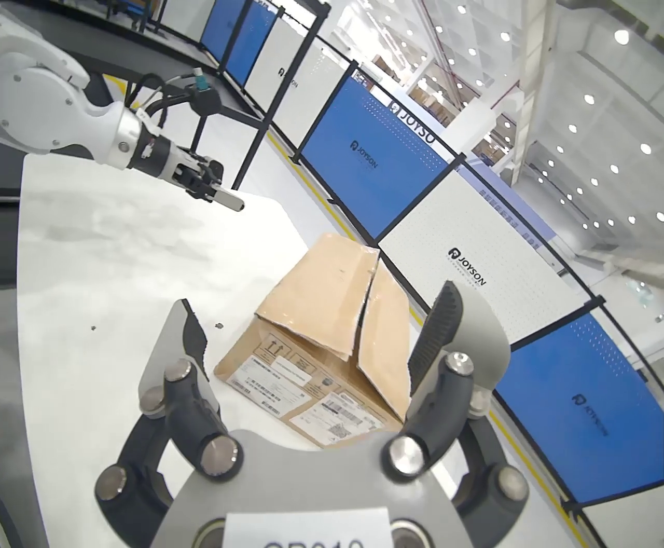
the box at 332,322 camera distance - 31.6 cm
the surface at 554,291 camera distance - 186.6 cm
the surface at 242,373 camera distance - 34.7 cm
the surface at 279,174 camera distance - 242.2 cm
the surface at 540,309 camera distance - 193.7 cm
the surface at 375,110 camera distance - 242.5 cm
